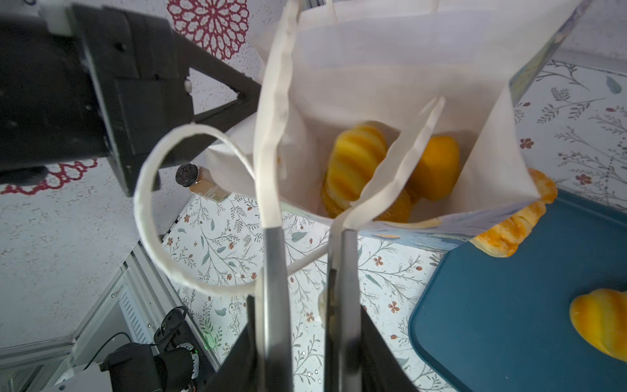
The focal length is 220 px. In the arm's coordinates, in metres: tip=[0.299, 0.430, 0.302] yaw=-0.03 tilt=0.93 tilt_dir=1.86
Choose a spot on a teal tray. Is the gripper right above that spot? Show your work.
Teal tray: at (508, 323)
Where the gripper would land: (309, 316)
Error right in the image ≈ 0.150 m
Error up in the image ≈ -0.028 m
Image right, in the arm's axes = (cos(yaw), sin(yaw)) = (cos(-0.03), sin(-0.03)) = (1.000, -0.030)
Image up, in the arm's axes = (-sin(yaw), cos(yaw)) = (0.030, 1.000)
Move = error right · image right + error up · image up = 0.150 · (1.000, -0.030) + (-0.028) · (0.030, 1.000) = (0.149, -0.033) m
Target = tip + move = (0.299, 0.430) + (0.149, -0.033) = (0.448, 0.397) m
Length of the move = √(0.149² + (-0.033)²) = 0.153 m
Lined up (within 0.02 m)? 0.153 ≥ 0.02, so no
